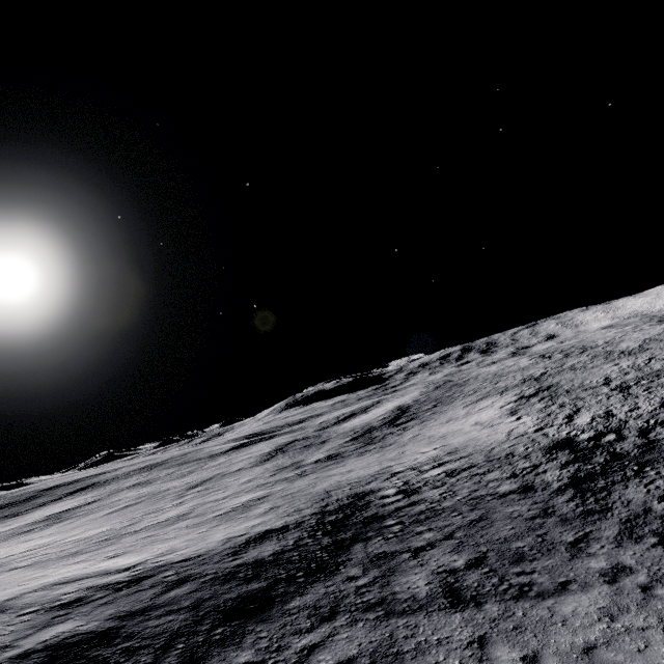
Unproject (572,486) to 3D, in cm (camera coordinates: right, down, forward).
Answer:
(1081, 693, 1494)

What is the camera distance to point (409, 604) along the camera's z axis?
963 cm

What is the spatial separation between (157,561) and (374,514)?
10564 millimetres

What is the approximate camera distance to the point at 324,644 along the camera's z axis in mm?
8547

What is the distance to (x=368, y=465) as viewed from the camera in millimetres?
27094

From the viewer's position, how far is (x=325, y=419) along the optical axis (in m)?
74.9

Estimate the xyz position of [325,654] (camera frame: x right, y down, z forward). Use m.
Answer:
(-0.17, 7.97, 8.21)

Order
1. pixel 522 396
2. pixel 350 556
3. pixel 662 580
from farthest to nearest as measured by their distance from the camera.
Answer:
1. pixel 522 396
2. pixel 350 556
3. pixel 662 580

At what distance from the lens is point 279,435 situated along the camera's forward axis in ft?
234

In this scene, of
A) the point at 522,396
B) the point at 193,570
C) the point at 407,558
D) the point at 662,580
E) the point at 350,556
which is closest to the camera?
the point at 662,580

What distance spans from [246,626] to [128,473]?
7309 centimetres

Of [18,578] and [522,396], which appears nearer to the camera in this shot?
[18,578]

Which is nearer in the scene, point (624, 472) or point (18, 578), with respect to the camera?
point (624, 472)

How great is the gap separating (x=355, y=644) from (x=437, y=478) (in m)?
12.8

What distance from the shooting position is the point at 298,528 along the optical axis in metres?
16.9

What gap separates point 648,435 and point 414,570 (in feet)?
52.3

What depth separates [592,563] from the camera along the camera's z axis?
32.3 ft

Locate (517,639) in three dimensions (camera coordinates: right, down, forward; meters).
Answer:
(4.30, 7.14, 7.71)

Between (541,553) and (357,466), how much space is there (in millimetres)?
17953

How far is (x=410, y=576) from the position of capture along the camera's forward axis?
1098 centimetres

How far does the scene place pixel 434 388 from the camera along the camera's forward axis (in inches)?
2564

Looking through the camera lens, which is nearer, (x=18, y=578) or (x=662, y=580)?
(x=662, y=580)

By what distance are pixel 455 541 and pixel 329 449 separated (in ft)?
93.9
